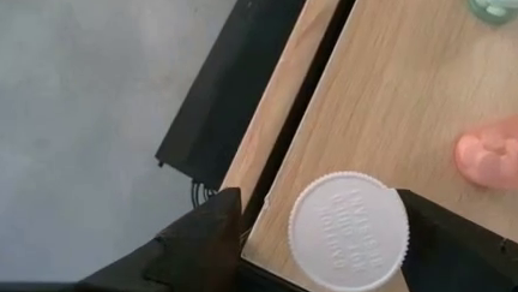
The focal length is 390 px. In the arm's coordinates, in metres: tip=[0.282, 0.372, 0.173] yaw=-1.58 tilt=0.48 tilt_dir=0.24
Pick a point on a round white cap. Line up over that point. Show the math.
Round white cap: at (348, 225)
Going straight down, the gripper lands at: (323, 208)
Offset right in the picture ≈ 0.006 m
Offset up in the picture ≈ -0.002 m
Picture right, in the arm's axes = (cos(yaw), sin(yaw)) = (cos(-1.58), sin(-1.58)) = (-0.009, -1.000)
Picture up, in the arm's axes = (-sin(yaw), cos(yaw)) = (1.000, -0.009)
Move = offset right · picture right + offset up · picture up = 0.006 · (-0.009, -1.000) + (-0.002) · (1.000, -0.009) = (-0.002, -0.006) m
Target = tip + move = (0.282, 0.372) + (-0.002, -0.006) = (0.280, 0.366) m
Distance to move = √((-0.002)² + (-0.006)²) = 0.006 m
Lined up already (within 0.02 m)? 0.006 < 0.02, so yes
